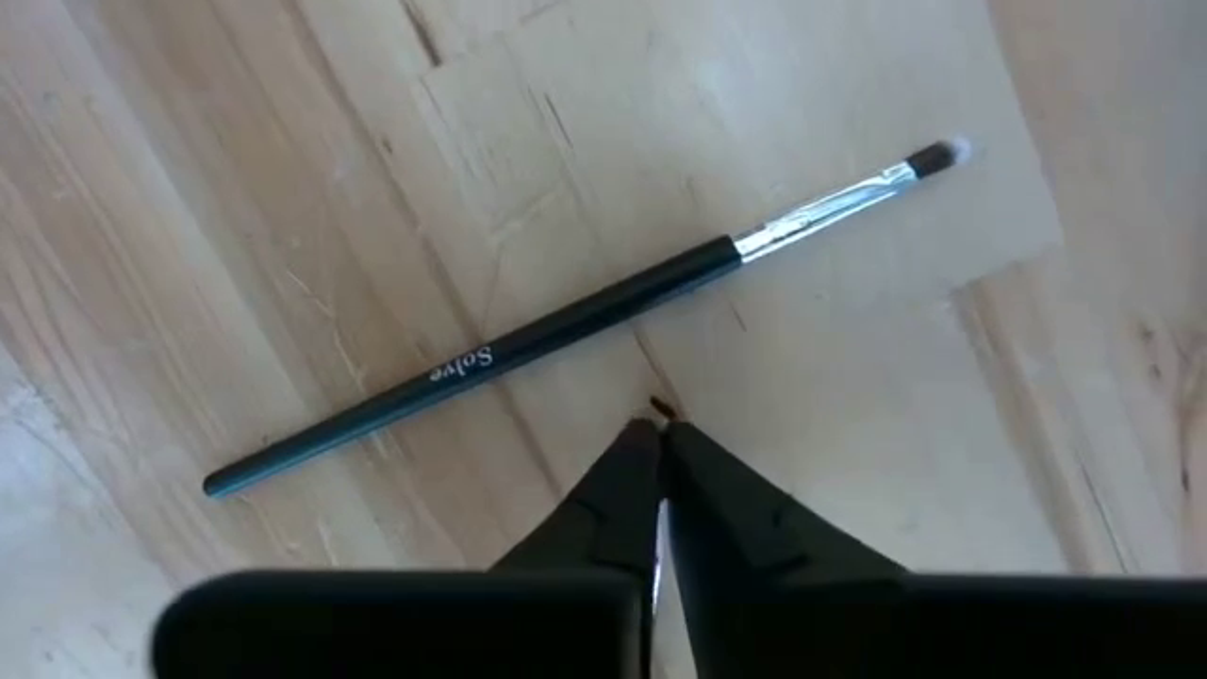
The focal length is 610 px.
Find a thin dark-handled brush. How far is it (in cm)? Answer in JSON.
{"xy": [566, 321], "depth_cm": 10.0}
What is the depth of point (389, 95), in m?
0.095
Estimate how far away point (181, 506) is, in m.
0.112
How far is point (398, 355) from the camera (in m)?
0.105
